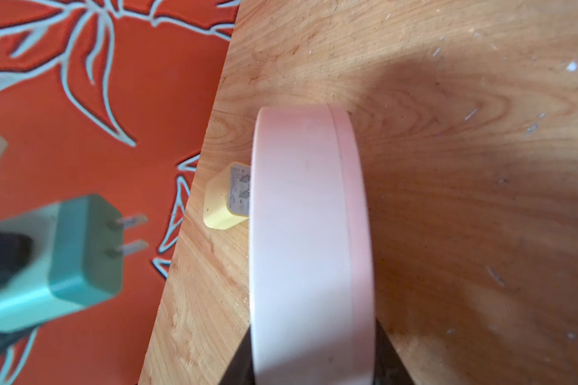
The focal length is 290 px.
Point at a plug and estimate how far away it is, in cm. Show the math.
Pixel: (69, 278)
Opposite edges: (31, 211), (66, 314)
Apparent span = √((66 − 31)² + (314 − 211)²) = 109 px
Real span ≈ 4.3 cm
Distance from the camera = focal length × real span / apparent span = 290 × 4.3 / 109 = 11.4 cm
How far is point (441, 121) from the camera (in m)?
0.13
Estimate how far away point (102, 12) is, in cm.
35.0
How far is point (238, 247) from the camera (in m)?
0.24
